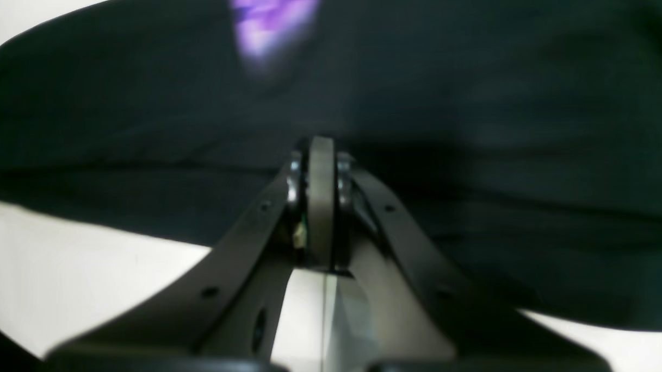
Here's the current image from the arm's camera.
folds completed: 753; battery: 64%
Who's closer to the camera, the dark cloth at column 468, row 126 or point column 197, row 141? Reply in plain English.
The dark cloth at column 468, row 126 sits closer.

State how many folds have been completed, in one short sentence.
753 folds have been completed.

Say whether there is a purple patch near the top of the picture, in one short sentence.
Yes, there is a purple patch near the top.

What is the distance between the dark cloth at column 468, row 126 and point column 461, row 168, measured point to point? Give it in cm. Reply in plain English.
Roughly 2.1 centimetres in a straight line.

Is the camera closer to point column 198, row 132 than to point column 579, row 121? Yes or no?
No.

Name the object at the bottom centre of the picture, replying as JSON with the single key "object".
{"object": "gripper"}

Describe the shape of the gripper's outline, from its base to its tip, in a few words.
Tapering to a narrow tip

